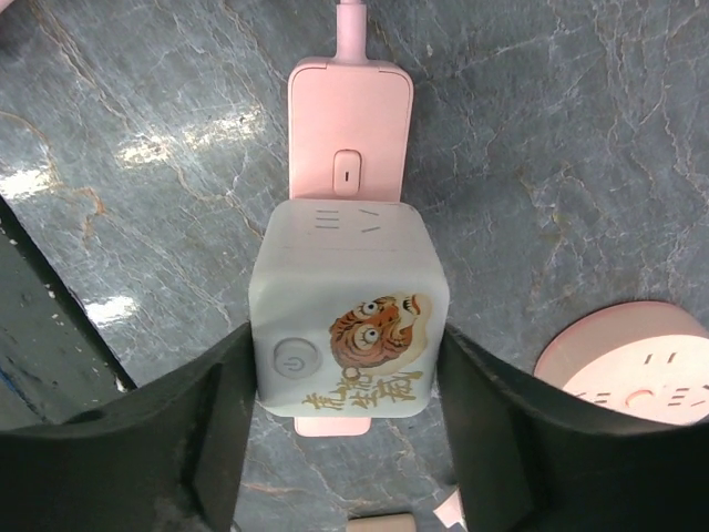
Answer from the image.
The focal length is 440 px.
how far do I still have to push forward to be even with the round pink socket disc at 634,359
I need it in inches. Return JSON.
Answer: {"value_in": 1.1}
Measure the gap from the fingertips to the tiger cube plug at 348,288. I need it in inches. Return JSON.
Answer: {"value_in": 1.3}
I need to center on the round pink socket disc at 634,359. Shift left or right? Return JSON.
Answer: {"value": "right"}
